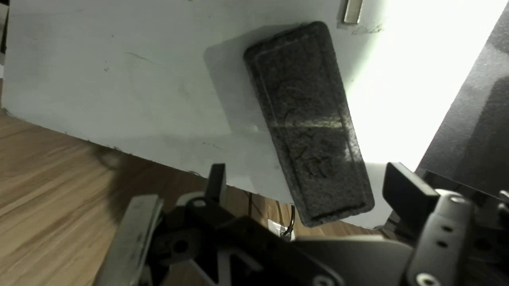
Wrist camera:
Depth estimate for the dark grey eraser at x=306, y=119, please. 20 cm
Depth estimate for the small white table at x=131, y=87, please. 21 cm
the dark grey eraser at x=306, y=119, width 5 cm
